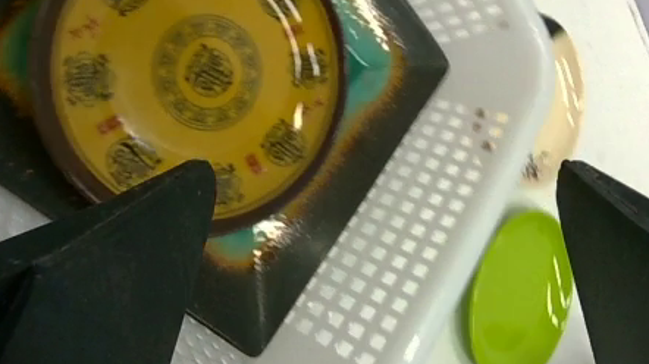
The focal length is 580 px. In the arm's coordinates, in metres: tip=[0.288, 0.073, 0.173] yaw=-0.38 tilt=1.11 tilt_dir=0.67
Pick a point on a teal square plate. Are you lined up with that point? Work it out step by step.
Teal square plate: pixel (373, 65)
Where the gripper would land if it went straight down: (164, 148)
Gap right in the image ≈ 0.121 m
Gap up in the image ≈ 0.042 m
Image right, in the arm's axes = (cos(yaw), sin(yaw)) = (cos(-0.38), sin(-0.38)) = (0.929, -0.371)
Image up, in the arm's axes = (-sin(yaw), cos(yaw)) = (0.371, 0.929)
Move = gap right × image right + gap up × image up = 0.121 × (0.929, -0.371) + 0.042 × (0.371, 0.929) = (0.128, -0.006) m
Goal = tip + move = (0.288, 0.073) + (0.128, -0.006) = (0.416, 0.067) m
Distance to move = √(0.128² + (-0.006)²) = 0.128 m
Lined up (within 0.02 m)? 0.128 ≥ 0.02, so no
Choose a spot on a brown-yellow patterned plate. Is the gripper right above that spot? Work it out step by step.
Brown-yellow patterned plate: pixel (193, 68)
Where the gripper would land if it went straight down: (164, 148)
Gap right in the image ≈ 0.012 m
Gap up in the image ≈ 0.036 m
Image right, in the arm's axes = (cos(yaw), sin(yaw)) = (cos(-0.38), sin(-0.38)) = (0.929, -0.371)
Image up, in the arm's axes = (-sin(yaw), cos(yaw)) = (0.371, 0.929)
Move = gap right × image right + gap up × image up = 0.012 × (0.929, -0.371) + 0.036 × (0.371, 0.929) = (0.025, 0.029) m
Goal = tip + move = (0.288, 0.073) + (0.025, 0.029) = (0.313, 0.102) m
Distance to move = √(0.025² + 0.029²) = 0.038 m
Lined up (within 0.02 m)? 0.038 ≥ 0.02, so no
